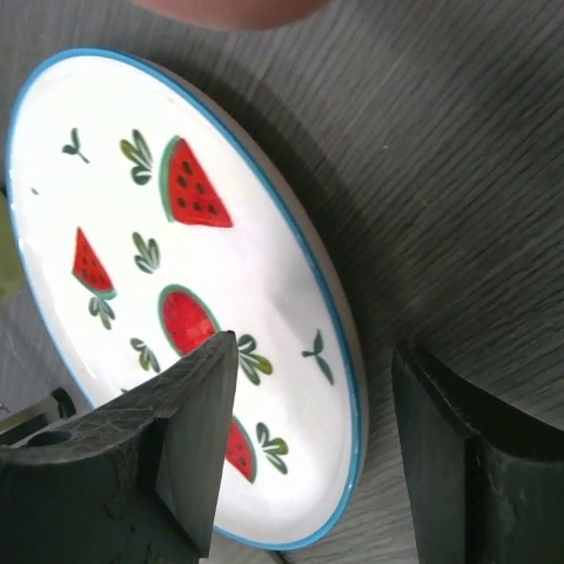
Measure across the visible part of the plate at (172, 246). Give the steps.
Actual size ≈ 19.3 cm
Edges: (49, 59), (327, 530)
Size in pixels = √((327 − 49)² + (530 − 59)²) = 547 px
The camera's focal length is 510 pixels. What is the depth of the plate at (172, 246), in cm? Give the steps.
Distance from the camera = focal length × actual size / size in pixels = 510 × 19.3 / 547 = 18.0 cm
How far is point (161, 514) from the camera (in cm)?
8.0
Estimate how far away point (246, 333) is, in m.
0.184
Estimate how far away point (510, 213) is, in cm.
11.6
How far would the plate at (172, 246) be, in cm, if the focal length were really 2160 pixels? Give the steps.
Distance from the camera = focal length × actual size / size in pixels = 2160 × 19.3 / 547 = 76.2 cm
